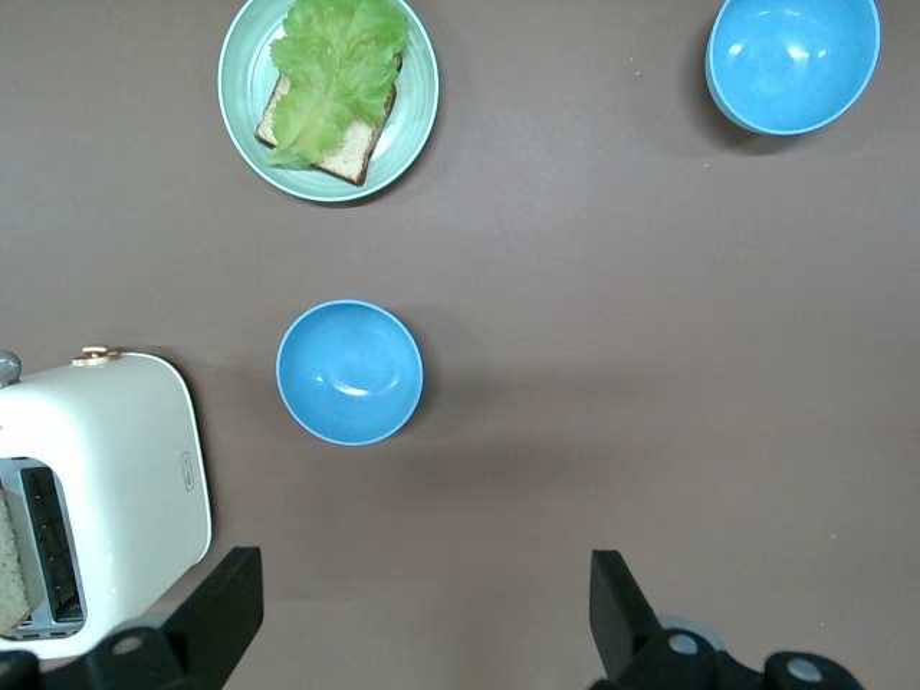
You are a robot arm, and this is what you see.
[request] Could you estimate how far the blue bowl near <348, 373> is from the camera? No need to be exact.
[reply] Approx. 55 centimetres
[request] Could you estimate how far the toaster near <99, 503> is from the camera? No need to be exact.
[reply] Approx. 42 centimetres
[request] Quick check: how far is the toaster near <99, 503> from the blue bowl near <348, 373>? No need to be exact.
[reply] Approx. 23 centimetres
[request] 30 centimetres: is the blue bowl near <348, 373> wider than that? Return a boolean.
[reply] False
